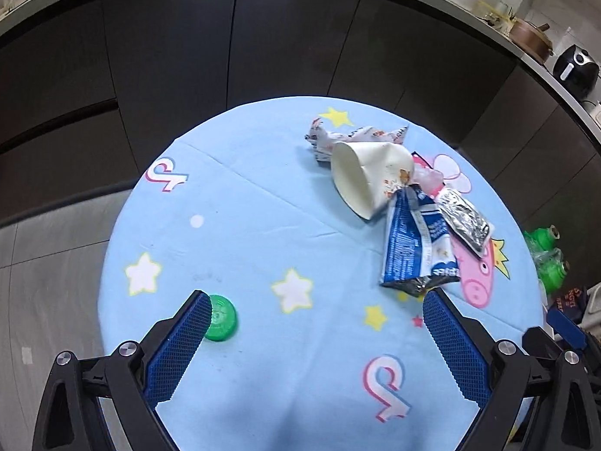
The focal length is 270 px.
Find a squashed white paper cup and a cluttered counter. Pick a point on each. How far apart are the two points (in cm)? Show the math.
Squashed white paper cup: pixel (367, 181), depth ≈ 25.5 cm
Cluttered counter: pixel (283, 30), depth ≈ 57.5 cm
Difference across the image ≈ 49.5 cm
Depth difference = 57.5 − 25.5 = 32.0 cm
Total distance = √(difference across the image² + depth difference²) = √(49.5² + 32.0²) = 58.9 cm
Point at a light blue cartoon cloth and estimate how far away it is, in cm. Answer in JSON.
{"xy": [261, 407], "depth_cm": 16.4}
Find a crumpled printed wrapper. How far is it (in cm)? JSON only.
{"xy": [326, 136], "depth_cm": 28.3}
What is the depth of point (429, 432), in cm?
17.2
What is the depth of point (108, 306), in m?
0.165
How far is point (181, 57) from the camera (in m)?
0.526
